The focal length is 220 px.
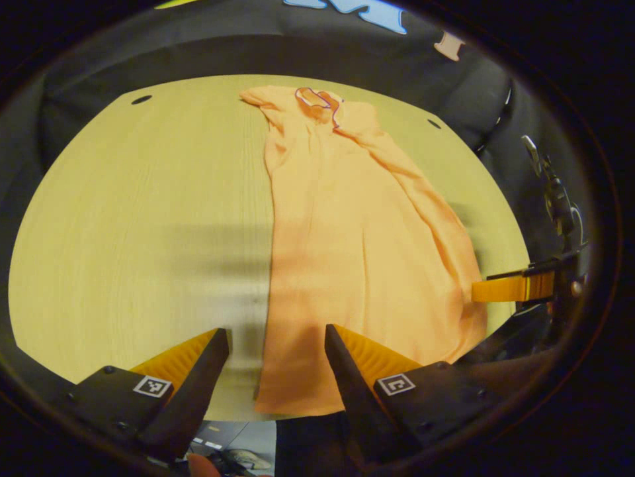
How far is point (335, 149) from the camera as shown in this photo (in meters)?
0.284

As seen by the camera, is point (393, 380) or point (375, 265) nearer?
point (393, 380)

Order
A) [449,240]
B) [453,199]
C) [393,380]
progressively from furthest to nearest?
[453,199] > [449,240] > [393,380]

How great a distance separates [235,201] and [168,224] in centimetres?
7.4

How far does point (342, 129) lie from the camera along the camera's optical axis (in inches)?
12.15

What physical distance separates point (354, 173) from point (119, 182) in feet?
1.021

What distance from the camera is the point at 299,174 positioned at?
0.237 meters

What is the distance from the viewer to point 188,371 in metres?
0.068

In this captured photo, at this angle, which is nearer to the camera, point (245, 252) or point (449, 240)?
point (245, 252)

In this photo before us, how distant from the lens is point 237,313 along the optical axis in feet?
0.496

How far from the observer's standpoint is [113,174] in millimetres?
173

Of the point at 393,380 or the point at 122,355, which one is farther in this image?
the point at 122,355

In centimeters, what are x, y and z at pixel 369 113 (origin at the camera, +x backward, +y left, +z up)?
(-38.4, -13.1, 30.8)

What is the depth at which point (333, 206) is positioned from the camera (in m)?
0.226

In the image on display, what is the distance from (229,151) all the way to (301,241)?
6.62 inches

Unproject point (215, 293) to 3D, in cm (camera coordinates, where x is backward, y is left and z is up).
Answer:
(-15.3, 8.2, -5.1)

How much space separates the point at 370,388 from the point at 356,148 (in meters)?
0.331

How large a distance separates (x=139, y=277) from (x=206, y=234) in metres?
0.079

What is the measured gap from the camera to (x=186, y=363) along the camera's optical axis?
0.076m

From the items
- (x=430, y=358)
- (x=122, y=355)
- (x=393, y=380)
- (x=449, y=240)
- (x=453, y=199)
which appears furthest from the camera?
(x=453, y=199)

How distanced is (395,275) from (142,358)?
255mm

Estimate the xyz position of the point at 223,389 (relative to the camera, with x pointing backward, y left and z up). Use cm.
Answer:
(-11.6, 6.7, -14.0)

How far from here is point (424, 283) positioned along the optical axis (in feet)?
0.698
